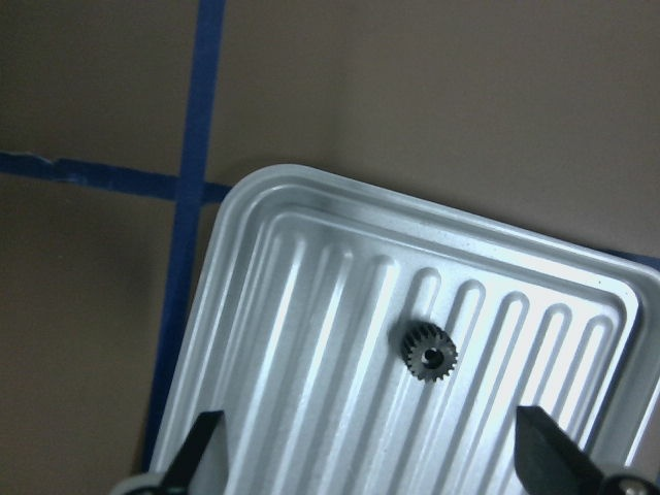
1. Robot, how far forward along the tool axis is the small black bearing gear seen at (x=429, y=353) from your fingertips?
3.9 centimetres.
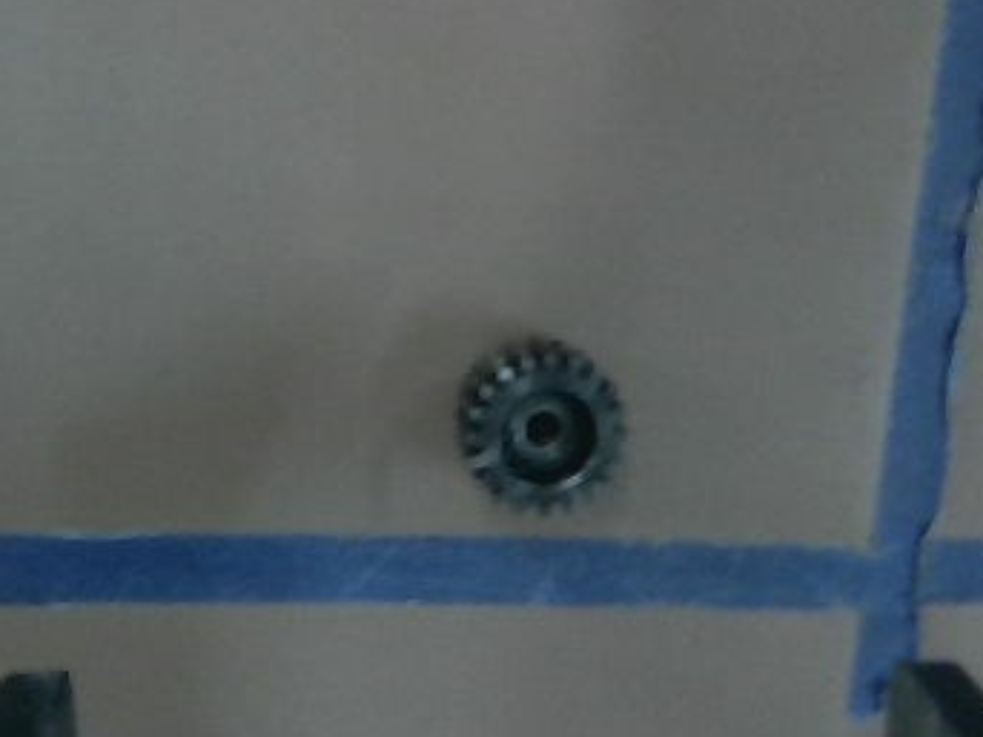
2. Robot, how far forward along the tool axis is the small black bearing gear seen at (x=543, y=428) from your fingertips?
2.4 centimetres.
